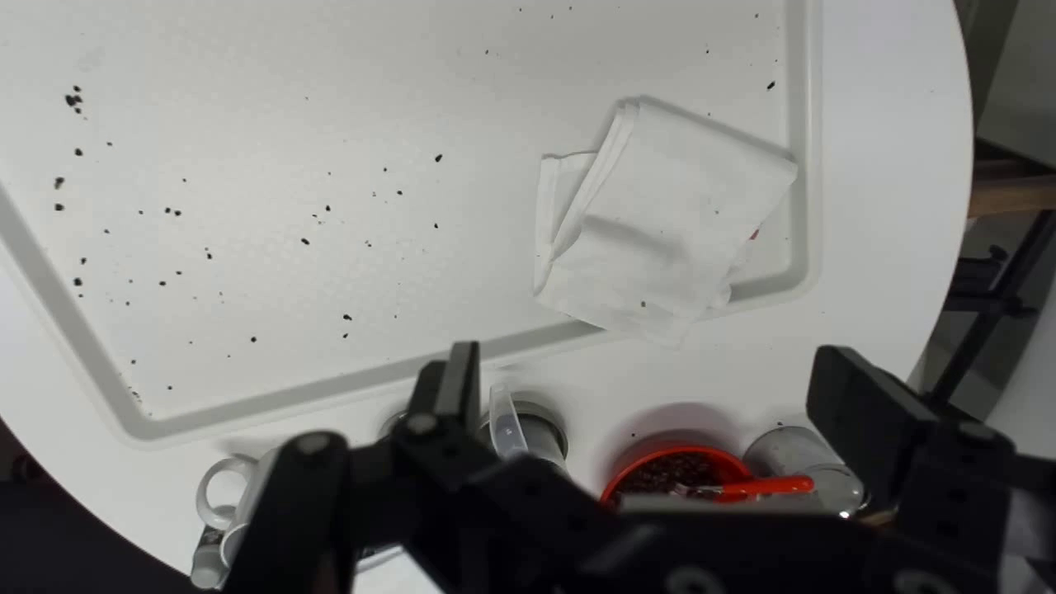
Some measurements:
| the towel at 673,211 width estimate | 19.0 centimeters. |
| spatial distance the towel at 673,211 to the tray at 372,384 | 30.9 centimeters. |
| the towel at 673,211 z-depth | 50.2 centimeters. |
